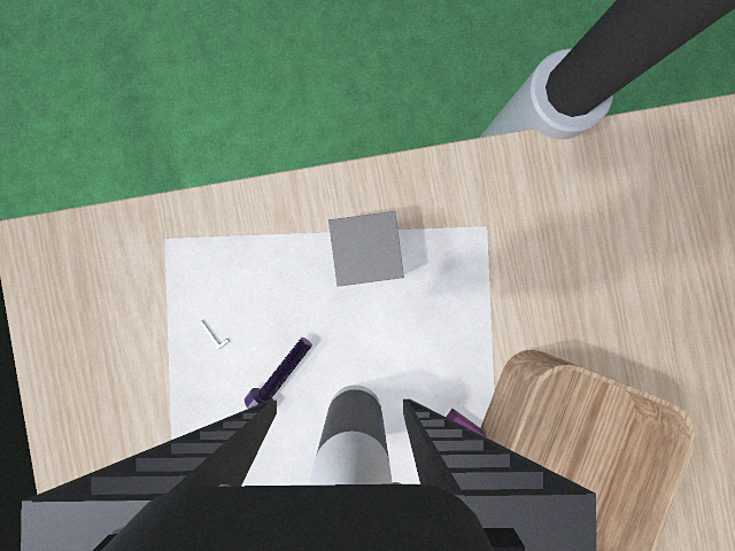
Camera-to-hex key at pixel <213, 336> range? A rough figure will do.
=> 35cm.
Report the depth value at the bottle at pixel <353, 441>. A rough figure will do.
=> 23cm.
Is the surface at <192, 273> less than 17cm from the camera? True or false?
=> False.
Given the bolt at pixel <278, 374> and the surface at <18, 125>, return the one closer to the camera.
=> The bolt at pixel <278, 374>.
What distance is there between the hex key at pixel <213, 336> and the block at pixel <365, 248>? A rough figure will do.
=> 20cm.
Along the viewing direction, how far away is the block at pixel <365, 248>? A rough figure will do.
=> 30cm.
